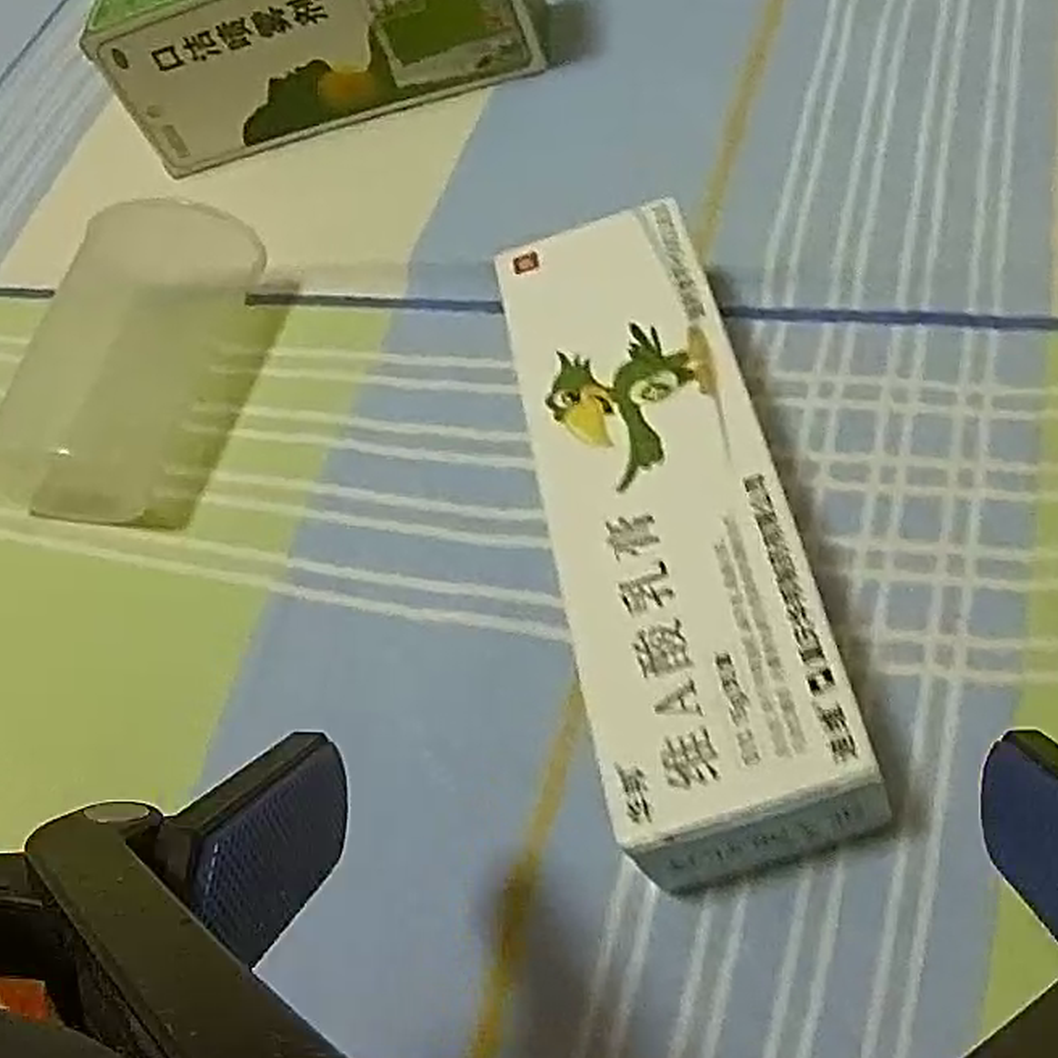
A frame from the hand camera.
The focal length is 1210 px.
further back: the white ointment box or the cup: the cup
true width of the white ointment box: 3.9 cm
